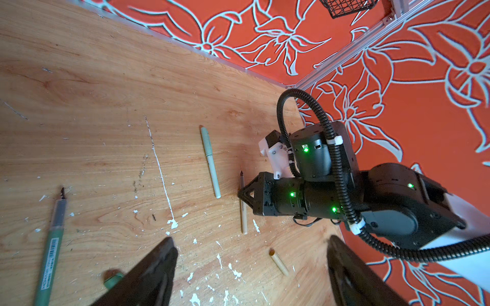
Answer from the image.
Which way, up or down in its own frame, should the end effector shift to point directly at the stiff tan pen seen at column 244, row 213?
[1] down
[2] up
[1]
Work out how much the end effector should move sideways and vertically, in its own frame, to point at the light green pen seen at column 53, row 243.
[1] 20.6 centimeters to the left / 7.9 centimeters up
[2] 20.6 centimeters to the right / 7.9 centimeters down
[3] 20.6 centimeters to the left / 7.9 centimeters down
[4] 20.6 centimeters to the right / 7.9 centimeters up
[3]
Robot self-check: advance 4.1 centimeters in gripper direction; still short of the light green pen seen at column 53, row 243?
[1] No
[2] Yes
[2]
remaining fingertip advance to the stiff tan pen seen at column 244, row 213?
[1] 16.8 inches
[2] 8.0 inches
[2]
